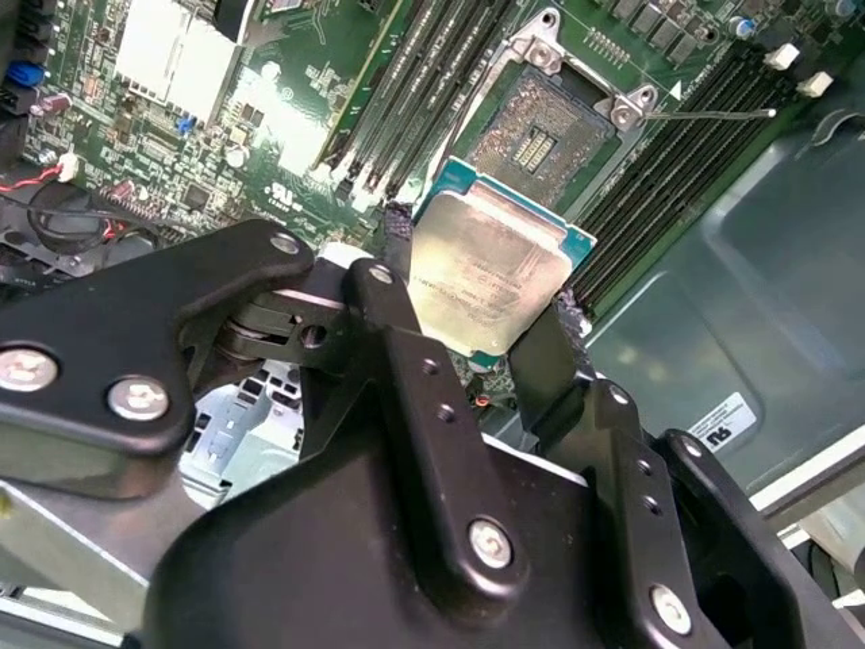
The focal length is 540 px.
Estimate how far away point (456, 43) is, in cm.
23.0
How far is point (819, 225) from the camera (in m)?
0.207
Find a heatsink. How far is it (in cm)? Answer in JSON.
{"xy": [168, 53], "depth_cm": 23.2}
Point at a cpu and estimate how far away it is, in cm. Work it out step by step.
Location: (493, 264)
Endpoints: (413, 228), (545, 305)
Apparent size = sqrt((545 - 413)**2 + (305 - 228)**2) = 153 px
Real size ~ 4.2 cm
Distance from the camera = focal length * real size / apparent size = 540 * 4.2 / 153 = 14.8 cm
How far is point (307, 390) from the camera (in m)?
0.108
